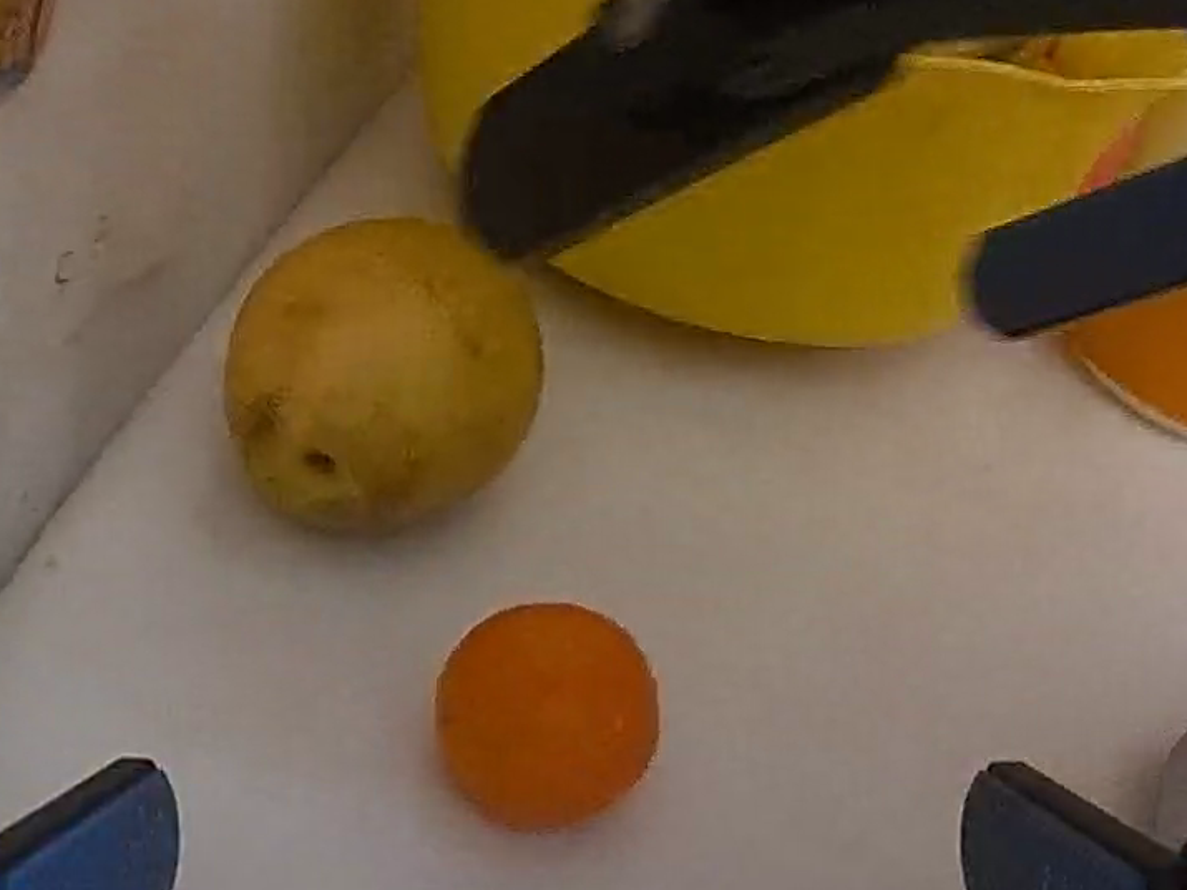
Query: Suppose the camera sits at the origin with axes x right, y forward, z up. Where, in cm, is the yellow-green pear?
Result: (-2.9, 19.1, 1.6)
